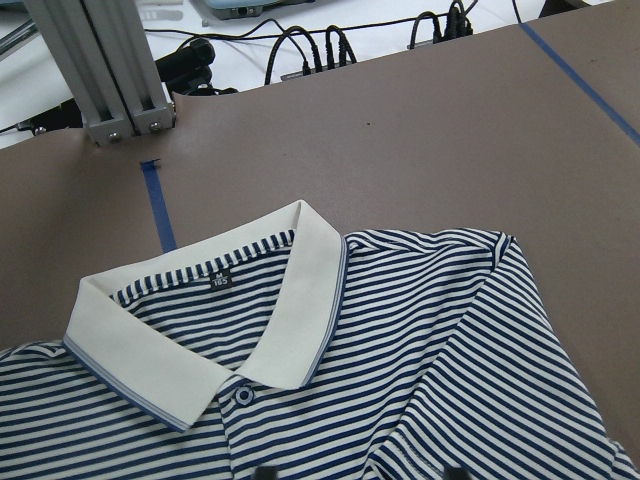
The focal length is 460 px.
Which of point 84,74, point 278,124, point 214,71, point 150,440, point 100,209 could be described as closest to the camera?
point 150,440

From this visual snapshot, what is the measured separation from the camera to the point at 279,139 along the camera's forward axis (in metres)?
0.389

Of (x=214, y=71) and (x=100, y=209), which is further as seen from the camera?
(x=214, y=71)

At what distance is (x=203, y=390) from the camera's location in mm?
267

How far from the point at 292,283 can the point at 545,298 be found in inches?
6.87

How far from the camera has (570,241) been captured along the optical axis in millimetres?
343

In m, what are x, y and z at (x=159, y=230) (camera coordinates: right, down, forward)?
(-0.118, -0.006, 0.337)

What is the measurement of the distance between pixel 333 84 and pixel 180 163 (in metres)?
0.159

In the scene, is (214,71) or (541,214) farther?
(214,71)

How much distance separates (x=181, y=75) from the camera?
508 mm

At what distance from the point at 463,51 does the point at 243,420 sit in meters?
0.395

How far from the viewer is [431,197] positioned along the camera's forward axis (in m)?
0.361

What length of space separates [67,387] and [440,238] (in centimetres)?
25.8

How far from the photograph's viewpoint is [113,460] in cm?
25.2

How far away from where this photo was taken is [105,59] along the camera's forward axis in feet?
1.051

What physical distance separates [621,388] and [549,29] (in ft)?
1.222

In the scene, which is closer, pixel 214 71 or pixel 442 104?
pixel 442 104

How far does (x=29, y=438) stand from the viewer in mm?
256

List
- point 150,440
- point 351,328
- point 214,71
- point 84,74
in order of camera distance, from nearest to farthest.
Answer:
1. point 150,440
2. point 351,328
3. point 84,74
4. point 214,71

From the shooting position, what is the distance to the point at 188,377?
27.1 cm

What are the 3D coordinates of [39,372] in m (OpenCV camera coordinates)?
(-0.167, 0.079, 0.273)

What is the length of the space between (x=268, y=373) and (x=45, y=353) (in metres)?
0.135

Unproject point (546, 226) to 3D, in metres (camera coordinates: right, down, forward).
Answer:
(0.170, -0.009, 0.349)
